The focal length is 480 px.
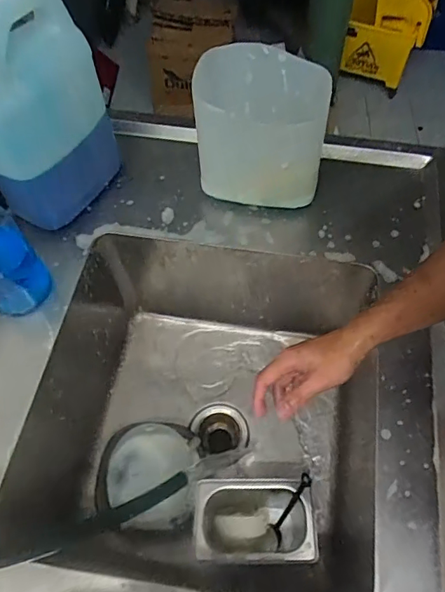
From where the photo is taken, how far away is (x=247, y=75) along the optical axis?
0.691 m

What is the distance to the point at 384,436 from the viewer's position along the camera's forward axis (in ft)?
2.055

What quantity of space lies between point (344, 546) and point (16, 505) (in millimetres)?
508

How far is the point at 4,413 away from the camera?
68.7cm

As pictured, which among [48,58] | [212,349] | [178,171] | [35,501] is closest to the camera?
[48,58]

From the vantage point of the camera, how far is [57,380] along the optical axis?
82.2 centimetres

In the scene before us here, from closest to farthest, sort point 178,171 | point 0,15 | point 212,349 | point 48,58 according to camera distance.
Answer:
point 0,15 < point 48,58 < point 178,171 < point 212,349

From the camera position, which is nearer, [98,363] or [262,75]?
[262,75]

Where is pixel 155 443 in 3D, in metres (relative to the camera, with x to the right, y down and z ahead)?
(-0.120, 0.265, 0.902)

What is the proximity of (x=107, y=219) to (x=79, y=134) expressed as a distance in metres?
0.152

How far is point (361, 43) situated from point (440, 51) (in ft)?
1.694

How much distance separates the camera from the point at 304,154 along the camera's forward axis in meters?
0.701

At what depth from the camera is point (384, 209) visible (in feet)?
2.623

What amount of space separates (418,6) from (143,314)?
5.923 feet

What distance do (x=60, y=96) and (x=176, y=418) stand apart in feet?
1.985

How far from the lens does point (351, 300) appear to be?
0.830m

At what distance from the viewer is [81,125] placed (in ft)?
2.298

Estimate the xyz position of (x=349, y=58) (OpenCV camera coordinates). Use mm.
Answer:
(556, -1042, 2026)

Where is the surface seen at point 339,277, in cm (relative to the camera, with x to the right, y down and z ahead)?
(19.3, -3.0, 78.1)

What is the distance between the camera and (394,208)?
80.1 centimetres

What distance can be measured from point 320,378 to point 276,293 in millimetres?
373

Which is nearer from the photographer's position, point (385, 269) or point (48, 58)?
point (48, 58)

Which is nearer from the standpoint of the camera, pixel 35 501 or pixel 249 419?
pixel 35 501
